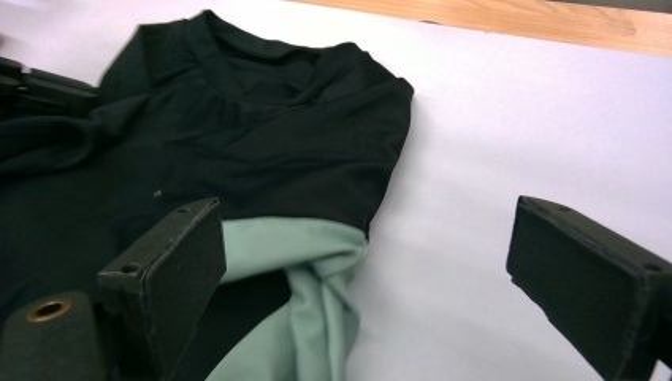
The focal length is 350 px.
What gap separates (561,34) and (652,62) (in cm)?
7.7

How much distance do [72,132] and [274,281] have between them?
0.582ft

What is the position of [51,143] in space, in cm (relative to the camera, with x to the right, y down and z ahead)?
(-18.7, -3.1, 22.5)

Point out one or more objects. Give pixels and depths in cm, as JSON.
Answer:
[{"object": "green sleeve", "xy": [317, 292], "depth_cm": 15.3}]

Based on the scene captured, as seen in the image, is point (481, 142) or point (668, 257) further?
point (481, 142)

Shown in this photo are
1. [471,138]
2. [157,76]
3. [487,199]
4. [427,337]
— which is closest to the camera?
[427,337]

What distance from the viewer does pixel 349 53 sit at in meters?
0.242

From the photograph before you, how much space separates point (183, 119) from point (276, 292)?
145 millimetres

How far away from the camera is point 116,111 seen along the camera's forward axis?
23.5cm

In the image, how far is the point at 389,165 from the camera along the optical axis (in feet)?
0.621

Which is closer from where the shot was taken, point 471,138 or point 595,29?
point 471,138

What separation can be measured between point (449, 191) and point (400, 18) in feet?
0.605

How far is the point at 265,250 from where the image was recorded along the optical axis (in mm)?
148

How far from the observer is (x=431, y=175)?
196 millimetres

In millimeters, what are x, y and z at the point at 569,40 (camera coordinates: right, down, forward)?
(193, -123, 279)

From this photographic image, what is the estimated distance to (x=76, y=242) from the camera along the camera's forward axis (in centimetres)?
19.4

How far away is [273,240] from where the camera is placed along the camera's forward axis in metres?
0.152

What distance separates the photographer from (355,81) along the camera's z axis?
22.8 cm
